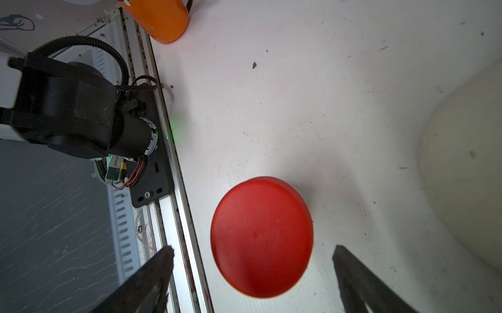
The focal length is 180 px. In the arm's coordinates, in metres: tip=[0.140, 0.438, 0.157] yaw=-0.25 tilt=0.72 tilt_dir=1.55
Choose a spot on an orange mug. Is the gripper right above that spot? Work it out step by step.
Orange mug: at (161, 16)
Going straight down, the gripper lands at: (257, 249)
Offset right in the image: about -0.176 m
Offset up in the image: about 0.303 m
Image right, in the arm's axes = (cos(yaw), sin(yaw)) = (cos(-0.25), sin(-0.25)) = (0.969, -0.247)
Image up, in the arm's axes = (-sin(yaw), cos(yaw)) = (0.247, 0.969)
Move = offset right * image right + offset up * image up = -0.176 * (0.969, -0.247) + 0.303 * (0.247, 0.969) = (-0.096, 0.337) m
New position = tip + move = (0.140, 0.438) + (-0.096, 0.337) = (0.044, 0.775) m
Length of the move = sqrt((-0.096)^2 + 0.337^2) = 0.350 m
Lined up (within 0.02 m)? 0.350 >= 0.02, so no
